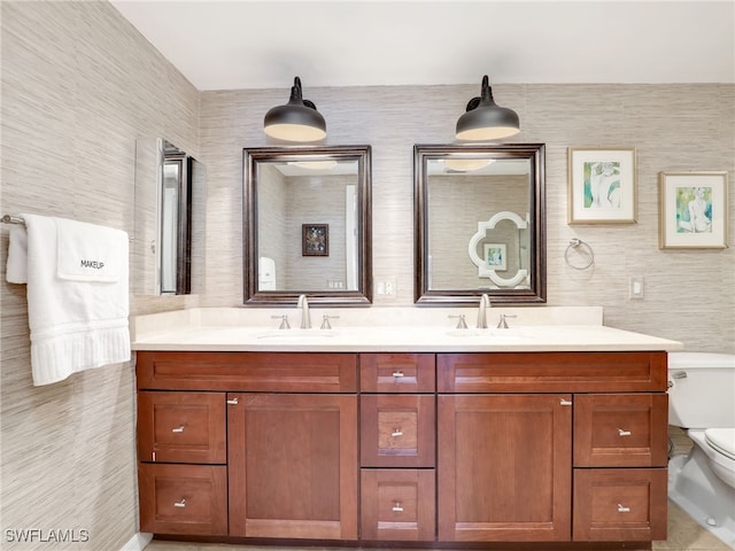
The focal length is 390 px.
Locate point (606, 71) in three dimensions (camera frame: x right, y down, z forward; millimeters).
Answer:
(1250, -1064, 2035)

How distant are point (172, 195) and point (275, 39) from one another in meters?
0.87

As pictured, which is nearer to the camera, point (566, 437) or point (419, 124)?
point (566, 437)

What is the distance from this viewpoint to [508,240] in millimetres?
2107

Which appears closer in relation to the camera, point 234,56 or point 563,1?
point 563,1

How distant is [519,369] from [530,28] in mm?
1463

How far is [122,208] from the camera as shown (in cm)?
162

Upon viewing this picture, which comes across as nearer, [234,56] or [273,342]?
[273,342]

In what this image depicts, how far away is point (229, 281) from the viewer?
2.18m

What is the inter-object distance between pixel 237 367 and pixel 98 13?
1.45 metres

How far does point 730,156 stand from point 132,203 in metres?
3.05

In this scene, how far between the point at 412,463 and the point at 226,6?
199 centimetres

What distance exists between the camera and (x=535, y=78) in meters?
2.10

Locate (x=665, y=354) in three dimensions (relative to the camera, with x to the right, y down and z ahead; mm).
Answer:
(1187, 313, 1553)

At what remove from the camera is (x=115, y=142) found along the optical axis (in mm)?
1572

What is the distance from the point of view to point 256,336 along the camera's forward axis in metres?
1.84

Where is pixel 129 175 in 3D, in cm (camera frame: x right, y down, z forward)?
(-102, -43, 166)

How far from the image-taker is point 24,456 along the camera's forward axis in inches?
46.3

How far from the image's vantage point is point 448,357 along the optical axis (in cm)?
157

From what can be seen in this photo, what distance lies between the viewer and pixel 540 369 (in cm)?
156

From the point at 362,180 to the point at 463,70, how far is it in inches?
30.1
